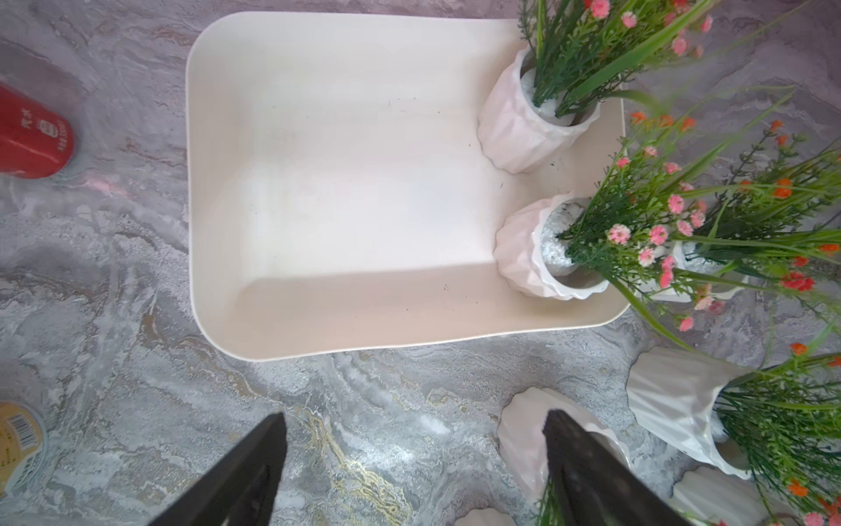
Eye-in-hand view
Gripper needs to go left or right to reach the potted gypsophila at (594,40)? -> That's right.
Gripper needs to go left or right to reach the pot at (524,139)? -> That's right.
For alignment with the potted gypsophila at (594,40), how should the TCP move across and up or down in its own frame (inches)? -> It's 4.7 inches to the right and 4.8 inches up.
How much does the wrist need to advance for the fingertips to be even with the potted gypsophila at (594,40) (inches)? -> That'd be 6.9 inches.
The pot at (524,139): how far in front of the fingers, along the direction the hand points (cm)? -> Roughly 21.8 centimeters.
